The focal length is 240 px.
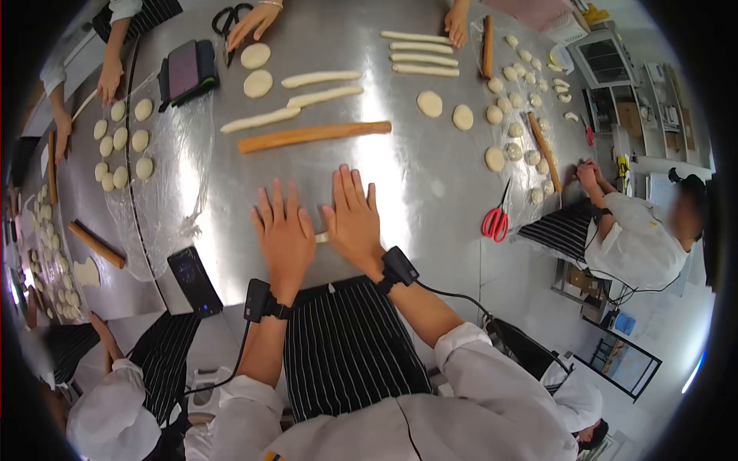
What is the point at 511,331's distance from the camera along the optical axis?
1.494 m

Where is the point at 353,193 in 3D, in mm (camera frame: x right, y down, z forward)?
(-17, -77, 456)

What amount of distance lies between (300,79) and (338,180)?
0.227 metres

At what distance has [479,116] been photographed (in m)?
0.504

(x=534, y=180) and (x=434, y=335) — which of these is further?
(x=534, y=180)

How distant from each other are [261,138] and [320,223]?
0.208 m

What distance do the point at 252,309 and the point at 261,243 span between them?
131 millimetres

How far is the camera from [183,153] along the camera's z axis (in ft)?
1.199

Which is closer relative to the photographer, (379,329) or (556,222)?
(379,329)

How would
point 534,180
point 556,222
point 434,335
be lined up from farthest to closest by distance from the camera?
point 556,222, point 534,180, point 434,335

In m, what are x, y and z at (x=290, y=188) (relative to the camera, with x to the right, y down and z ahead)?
(-0.138, -0.085, 0.432)

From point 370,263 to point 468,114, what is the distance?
43.3 centimetres

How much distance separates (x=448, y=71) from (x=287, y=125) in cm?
41.0

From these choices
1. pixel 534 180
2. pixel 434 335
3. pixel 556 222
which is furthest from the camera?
pixel 556 222

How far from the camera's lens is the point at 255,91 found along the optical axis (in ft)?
1.229

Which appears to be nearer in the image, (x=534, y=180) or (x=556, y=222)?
(x=534, y=180)

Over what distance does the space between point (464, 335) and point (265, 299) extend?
331 millimetres

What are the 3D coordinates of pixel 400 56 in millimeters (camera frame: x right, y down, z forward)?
(86, -403, 423)

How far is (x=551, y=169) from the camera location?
1.956 ft

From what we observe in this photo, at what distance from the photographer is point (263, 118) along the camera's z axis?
15.41 inches

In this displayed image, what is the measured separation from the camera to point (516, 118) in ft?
1.740

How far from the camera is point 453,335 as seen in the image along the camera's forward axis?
34.8 cm

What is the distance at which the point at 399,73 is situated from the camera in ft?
1.436
